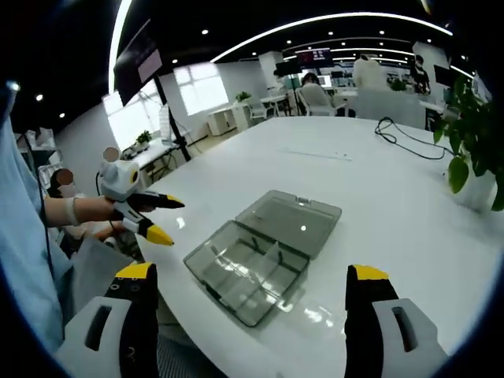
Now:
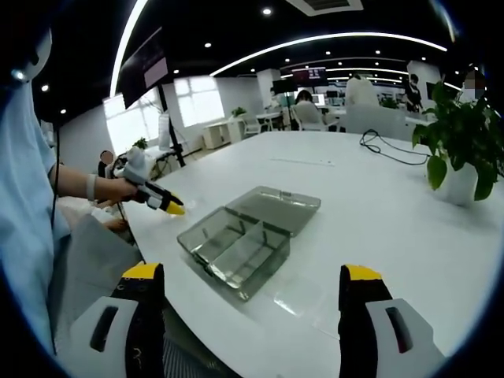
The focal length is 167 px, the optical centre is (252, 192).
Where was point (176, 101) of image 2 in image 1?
[177, 90]
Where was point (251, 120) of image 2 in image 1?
[256, 104]
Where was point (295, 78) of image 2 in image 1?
[299, 60]
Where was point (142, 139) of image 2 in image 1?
[146, 132]
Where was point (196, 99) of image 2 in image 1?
[198, 87]
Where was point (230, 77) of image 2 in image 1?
[231, 62]
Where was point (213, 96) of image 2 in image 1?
[216, 82]
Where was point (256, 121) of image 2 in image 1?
[261, 105]
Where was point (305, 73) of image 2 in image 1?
[310, 54]
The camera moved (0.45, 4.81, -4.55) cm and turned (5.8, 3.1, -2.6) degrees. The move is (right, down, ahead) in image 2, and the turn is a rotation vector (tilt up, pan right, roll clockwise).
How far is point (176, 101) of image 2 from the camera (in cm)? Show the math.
Same point in image 1: (177, 90)
Lens distortion: too large to triangulate
Depth ≈ 405.2 cm
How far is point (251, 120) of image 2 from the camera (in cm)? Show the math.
Same point in image 1: (256, 104)
Lens distortion: too large to triangulate
Depth ≈ 338.1 cm
